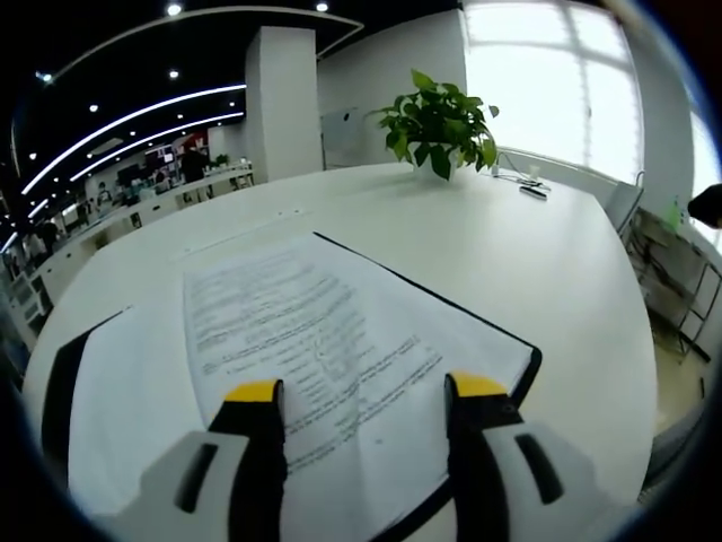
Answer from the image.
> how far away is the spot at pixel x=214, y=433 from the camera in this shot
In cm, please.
5.3 centimetres, roughly.
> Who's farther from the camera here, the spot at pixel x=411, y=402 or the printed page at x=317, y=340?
The farther one is the printed page at x=317, y=340.
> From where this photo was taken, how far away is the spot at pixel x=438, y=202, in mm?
I'd say 476 millimetres.
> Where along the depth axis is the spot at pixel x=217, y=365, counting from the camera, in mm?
Estimated at 127 millimetres.
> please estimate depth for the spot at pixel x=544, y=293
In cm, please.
About 19.1 centimetres.
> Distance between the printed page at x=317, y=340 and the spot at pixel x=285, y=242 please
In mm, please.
It's about 184 millimetres.
